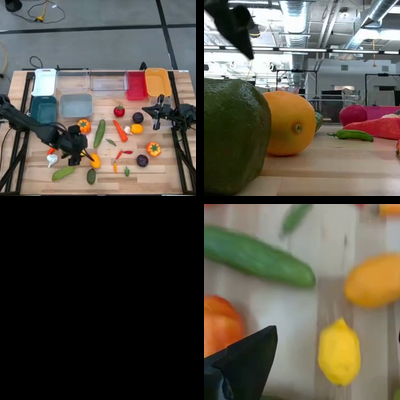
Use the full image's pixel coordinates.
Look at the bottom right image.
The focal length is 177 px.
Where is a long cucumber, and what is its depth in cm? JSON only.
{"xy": [245, 254], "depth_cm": 19.6}
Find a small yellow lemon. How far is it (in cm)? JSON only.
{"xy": [340, 351], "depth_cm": 16.7}
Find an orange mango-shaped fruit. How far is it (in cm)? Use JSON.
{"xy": [379, 279], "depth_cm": 18.3}
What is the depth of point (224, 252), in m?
0.196
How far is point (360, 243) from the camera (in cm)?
23.5
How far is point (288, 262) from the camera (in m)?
0.199
